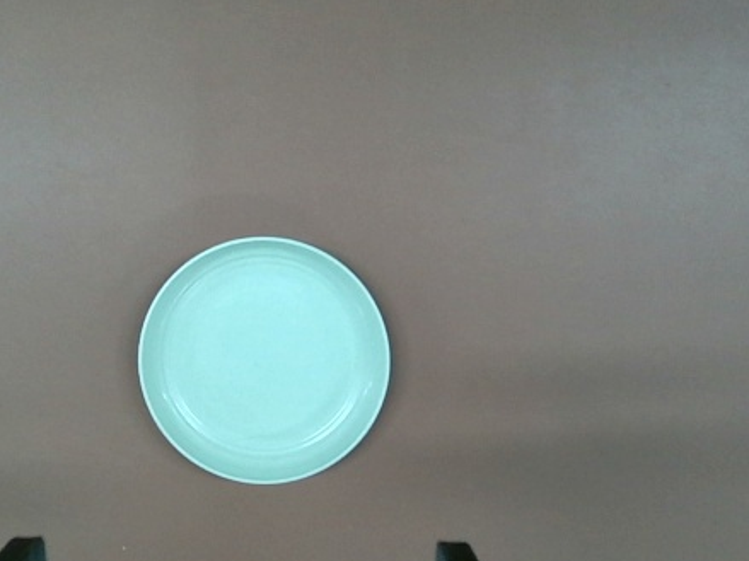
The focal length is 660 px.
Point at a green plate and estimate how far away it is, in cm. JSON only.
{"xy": [265, 358], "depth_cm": 54.1}
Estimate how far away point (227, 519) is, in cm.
56.5
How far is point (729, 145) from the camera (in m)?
0.524
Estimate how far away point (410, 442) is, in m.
0.555
